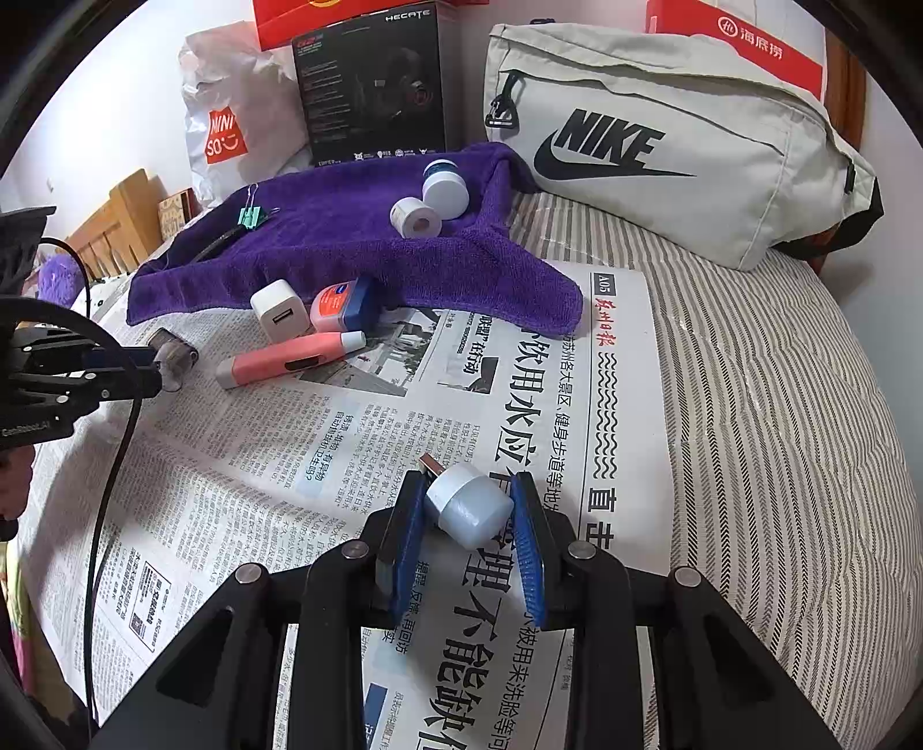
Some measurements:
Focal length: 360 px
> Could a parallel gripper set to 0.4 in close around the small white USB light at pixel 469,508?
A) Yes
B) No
B) No
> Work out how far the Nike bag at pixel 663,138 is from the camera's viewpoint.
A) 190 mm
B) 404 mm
A) 190 mm
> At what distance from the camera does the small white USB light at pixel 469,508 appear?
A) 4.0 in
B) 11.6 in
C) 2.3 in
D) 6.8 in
A) 4.0 in
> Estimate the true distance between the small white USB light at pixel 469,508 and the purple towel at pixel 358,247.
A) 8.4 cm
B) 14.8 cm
B) 14.8 cm
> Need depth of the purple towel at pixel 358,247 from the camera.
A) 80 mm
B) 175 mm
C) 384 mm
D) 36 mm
B) 175 mm
